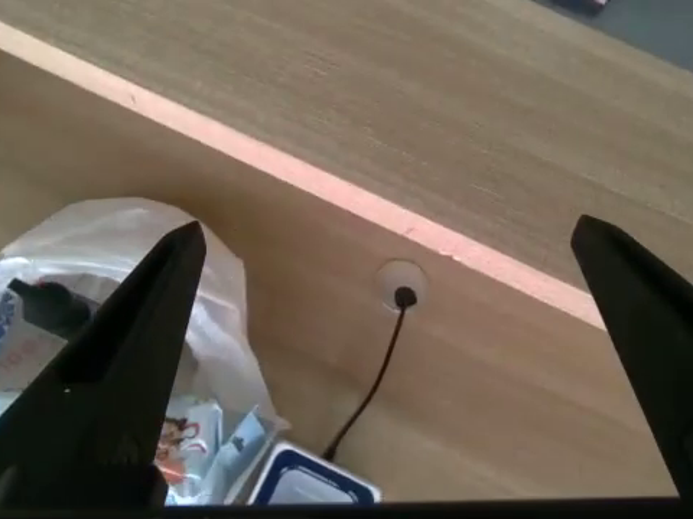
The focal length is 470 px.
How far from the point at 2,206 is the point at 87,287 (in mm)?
185

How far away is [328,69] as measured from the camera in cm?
27.9

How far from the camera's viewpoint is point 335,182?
0.822ft

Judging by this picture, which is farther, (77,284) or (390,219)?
(77,284)

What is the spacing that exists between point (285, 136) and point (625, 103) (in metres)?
0.237

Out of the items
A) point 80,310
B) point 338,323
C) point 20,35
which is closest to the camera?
point 20,35

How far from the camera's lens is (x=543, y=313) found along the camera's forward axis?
1.747ft

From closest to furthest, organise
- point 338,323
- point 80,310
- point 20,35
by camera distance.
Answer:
1. point 20,35
2. point 80,310
3. point 338,323

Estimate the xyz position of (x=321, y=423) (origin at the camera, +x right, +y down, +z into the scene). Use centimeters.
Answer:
(-2.3, 15.5, 44.6)

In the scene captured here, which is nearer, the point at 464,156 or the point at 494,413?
the point at 464,156

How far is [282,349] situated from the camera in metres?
0.468

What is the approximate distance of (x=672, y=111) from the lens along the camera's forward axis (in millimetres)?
324

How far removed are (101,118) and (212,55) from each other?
0.336 meters

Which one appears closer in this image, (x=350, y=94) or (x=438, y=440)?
(x=350, y=94)

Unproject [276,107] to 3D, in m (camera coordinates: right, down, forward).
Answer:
(-0.038, -0.084, 0.261)

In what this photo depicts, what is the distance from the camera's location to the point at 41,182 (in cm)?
49.4

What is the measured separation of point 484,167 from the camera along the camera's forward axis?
0.271 metres

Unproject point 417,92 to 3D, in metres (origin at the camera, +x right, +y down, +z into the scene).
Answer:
(0.044, -0.101, 0.285)

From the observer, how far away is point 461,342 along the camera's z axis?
50.3 centimetres

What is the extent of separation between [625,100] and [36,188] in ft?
1.782

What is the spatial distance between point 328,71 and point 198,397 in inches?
10.28

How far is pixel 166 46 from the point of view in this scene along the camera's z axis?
0.264m

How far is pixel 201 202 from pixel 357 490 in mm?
330
